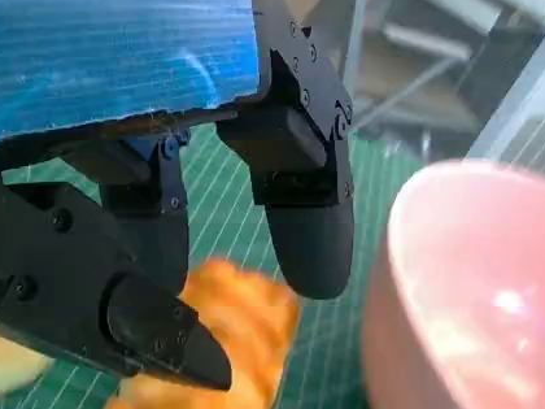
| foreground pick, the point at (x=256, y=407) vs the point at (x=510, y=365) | The point at (x=256, y=407). |
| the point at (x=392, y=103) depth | 4 feet. |
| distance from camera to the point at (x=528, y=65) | 5 feet. |
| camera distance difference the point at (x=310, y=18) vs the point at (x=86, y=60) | 4 feet. |
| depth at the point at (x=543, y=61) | 5 feet. |
